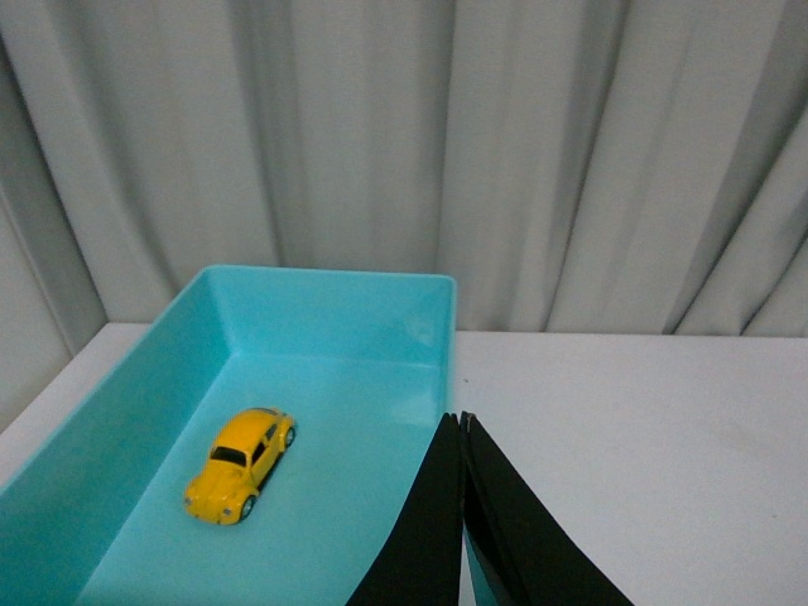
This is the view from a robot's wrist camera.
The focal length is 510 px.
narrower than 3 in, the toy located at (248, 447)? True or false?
True

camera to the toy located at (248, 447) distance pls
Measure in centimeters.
36.3 cm

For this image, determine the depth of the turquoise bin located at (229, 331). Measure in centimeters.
50.8 cm

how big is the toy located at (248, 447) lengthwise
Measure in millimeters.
94 mm

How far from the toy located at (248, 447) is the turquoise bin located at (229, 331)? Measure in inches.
6.9 in

